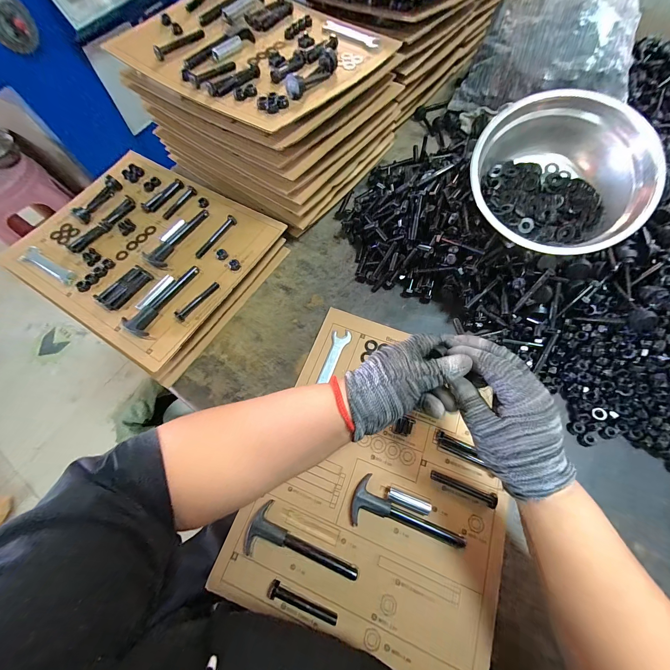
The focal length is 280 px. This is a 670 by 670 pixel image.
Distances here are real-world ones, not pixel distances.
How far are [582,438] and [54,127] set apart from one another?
5.339ft

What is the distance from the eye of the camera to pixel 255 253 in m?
0.46

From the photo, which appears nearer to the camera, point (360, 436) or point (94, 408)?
point (360, 436)

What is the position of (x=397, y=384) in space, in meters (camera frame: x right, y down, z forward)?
(0.054, 0.043, 0.246)

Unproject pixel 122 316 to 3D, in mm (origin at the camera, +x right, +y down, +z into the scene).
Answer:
(-307, -27, 410)

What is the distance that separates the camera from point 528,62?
52.8 cm

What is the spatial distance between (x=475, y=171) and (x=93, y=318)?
569 millimetres

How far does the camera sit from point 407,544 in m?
0.33

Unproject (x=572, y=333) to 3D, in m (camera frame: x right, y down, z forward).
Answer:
(0.339, -0.002, 0.404)

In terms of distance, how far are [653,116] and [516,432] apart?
848 mm

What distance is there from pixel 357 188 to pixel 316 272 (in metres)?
0.21

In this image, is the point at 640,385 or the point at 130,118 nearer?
the point at 640,385

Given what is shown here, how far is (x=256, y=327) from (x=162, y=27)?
20.80 inches

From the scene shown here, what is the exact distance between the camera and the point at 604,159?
379 millimetres

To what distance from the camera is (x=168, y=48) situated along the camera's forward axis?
444 mm

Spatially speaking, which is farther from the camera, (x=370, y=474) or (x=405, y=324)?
(x=405, y=324)

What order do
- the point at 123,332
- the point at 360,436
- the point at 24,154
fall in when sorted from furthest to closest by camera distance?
the point at 24,154 → the point at 123,332 → the point at 360,436

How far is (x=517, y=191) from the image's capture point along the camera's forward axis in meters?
0.40

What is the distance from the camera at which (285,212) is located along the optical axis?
1.612ft

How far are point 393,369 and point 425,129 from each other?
65.0 centimetres

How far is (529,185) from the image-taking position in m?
0.40

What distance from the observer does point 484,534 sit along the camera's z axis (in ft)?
1.09

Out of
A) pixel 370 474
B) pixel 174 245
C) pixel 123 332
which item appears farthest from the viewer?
pixel 174 245
